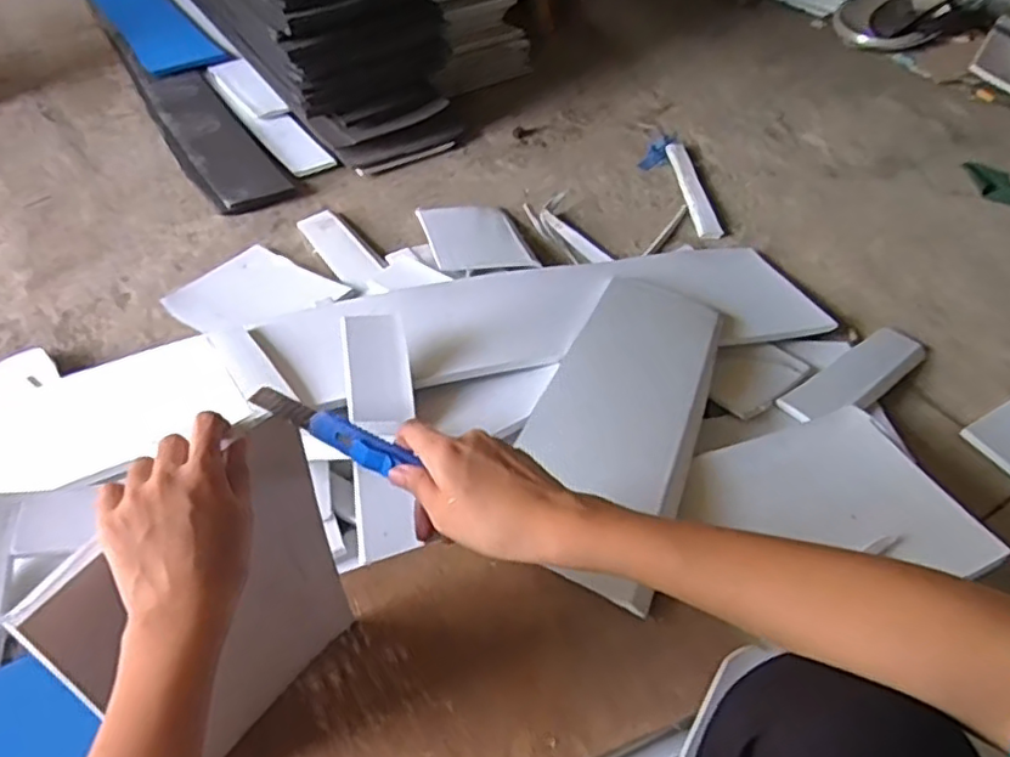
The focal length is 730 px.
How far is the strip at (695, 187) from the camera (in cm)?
129.6
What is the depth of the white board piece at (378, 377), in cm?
81.0
